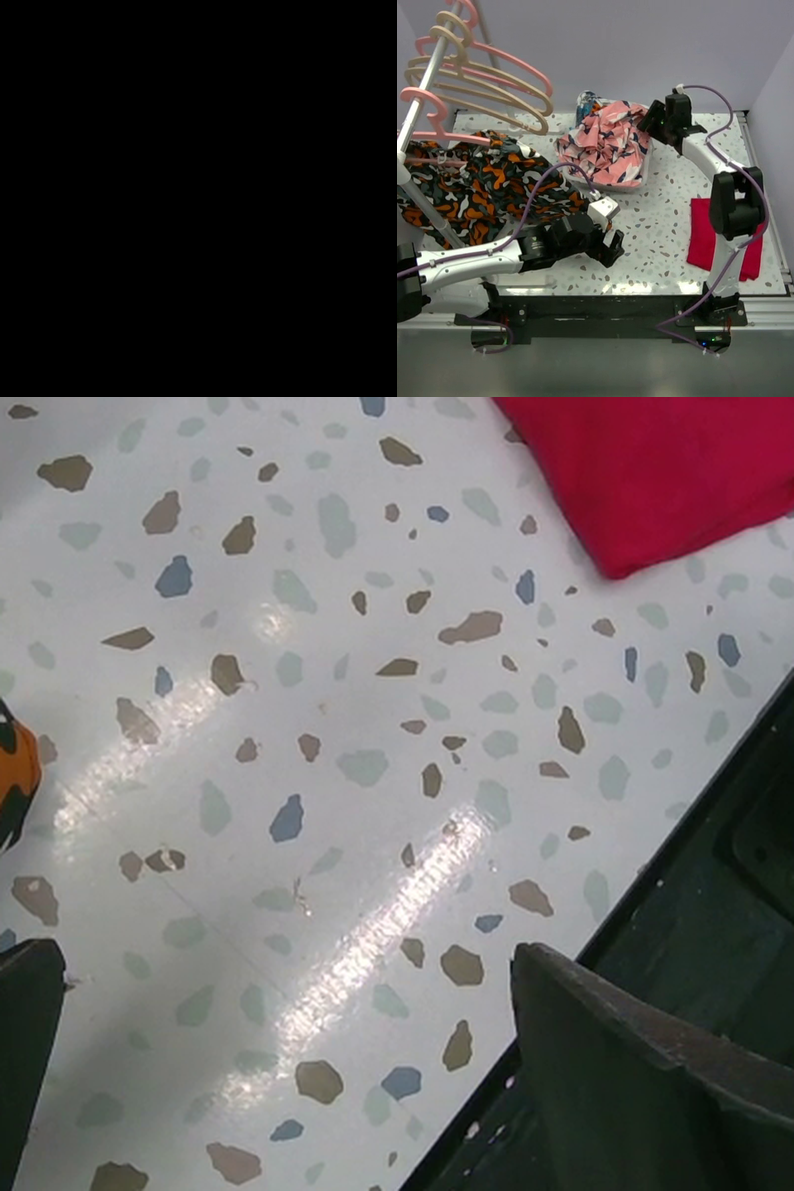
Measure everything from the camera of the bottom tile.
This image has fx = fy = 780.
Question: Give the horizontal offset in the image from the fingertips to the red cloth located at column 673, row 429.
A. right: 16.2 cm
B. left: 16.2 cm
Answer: A

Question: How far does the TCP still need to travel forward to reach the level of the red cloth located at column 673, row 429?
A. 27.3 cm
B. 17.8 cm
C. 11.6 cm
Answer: A

